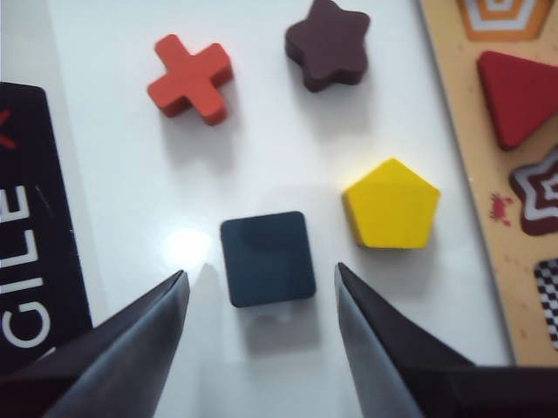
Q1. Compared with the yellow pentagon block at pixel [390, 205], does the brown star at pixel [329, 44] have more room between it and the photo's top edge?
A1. No

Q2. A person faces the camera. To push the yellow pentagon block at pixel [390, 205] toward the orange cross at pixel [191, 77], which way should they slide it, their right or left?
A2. Right

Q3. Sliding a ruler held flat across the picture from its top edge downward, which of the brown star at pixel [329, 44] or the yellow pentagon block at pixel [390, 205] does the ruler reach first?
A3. The brown star

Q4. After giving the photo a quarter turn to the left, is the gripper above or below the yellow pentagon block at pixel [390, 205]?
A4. Below

